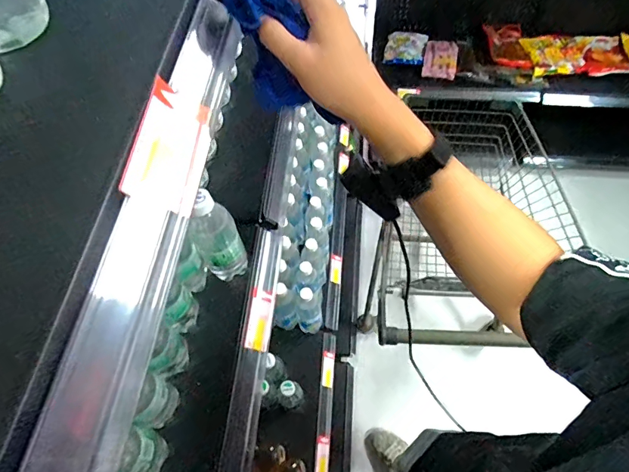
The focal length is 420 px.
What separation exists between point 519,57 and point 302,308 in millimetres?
1362

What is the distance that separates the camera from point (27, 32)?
0.334m

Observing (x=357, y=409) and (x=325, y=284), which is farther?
(x=357, y=409)

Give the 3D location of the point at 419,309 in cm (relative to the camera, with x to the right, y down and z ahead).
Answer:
(37.7, 26.2, 147.6)

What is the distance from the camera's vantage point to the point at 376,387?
54.56 inches

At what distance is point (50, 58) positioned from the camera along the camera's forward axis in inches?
13.58

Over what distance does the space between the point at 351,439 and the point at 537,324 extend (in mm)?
1145

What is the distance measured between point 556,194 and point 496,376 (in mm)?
546

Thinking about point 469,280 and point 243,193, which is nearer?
point 469,280

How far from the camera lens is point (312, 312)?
108.4 cm

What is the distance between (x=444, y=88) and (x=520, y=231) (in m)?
1.458

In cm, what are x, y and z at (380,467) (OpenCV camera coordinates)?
(21.2, 73.8, 133.2)

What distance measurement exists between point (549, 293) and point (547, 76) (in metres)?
1.589

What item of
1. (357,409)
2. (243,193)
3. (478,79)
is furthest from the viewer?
(478,79)

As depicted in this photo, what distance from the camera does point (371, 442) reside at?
1347 millimetres

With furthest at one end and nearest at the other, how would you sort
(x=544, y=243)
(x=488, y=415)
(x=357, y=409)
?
1. (x=357, y=409)
2. (x=488, y=415)
3. (x=544, y=243)

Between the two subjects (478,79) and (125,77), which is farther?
(478,79)

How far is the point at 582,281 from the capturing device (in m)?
0.346

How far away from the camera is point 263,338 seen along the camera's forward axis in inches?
24.92

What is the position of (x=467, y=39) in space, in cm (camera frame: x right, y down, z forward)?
(61.8, -79.1, 165.6)

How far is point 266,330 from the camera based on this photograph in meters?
0.641

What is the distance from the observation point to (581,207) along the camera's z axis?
6.120ft

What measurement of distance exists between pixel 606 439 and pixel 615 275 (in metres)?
0.128
